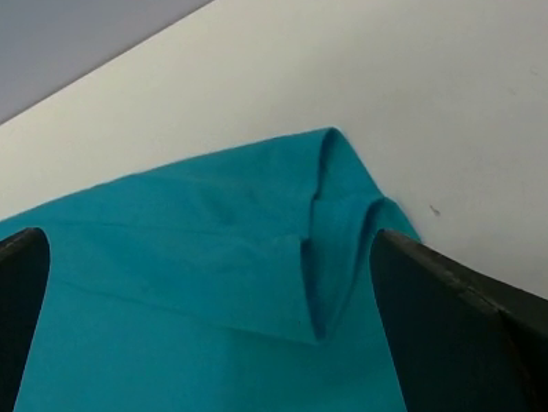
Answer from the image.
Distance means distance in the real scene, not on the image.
How far are the spot at pixel (431, 305) and the spot at pixel (106, 105) from each other?
255 millimeters
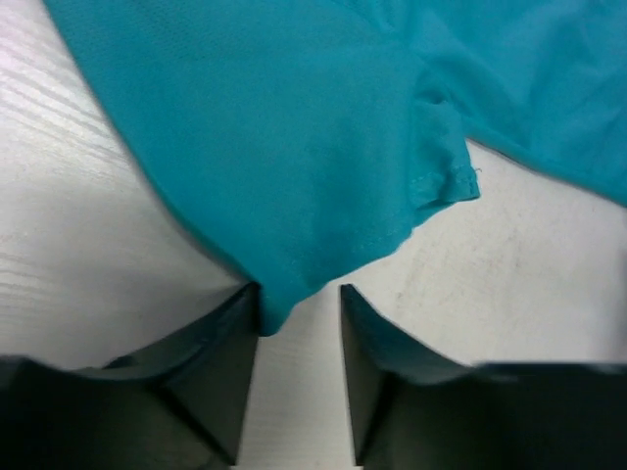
How far are the spot at pixel (286, 217) and the spot at pixel (623, 215) from each other?
318 millimeters
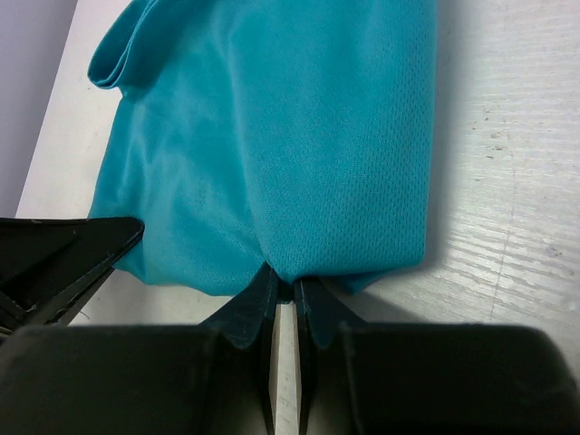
How far are the spot at pixel (170, 200) and the spot at pixel (238, 14) from each other?
110 millimeters
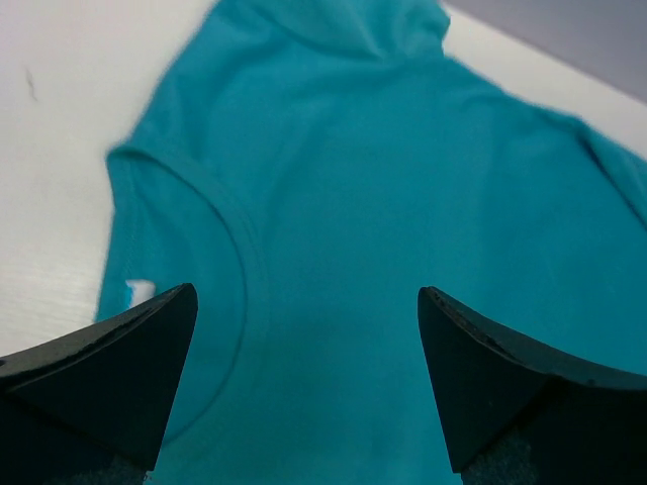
How far are the spot at pixel (225, 97) and the spot at pixel (486, 384) from each other?
234 millimeters
